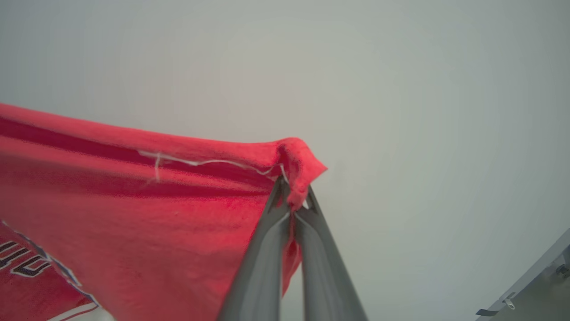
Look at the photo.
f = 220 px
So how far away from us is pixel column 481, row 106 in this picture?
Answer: 30.7 centimeters
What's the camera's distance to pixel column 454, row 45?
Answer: 28.5 centimeters
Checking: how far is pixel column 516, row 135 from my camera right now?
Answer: 32.1 centimeters
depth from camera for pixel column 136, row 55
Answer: 31.5 centimeters
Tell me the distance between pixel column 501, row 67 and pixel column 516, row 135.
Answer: 11.2 centimeters
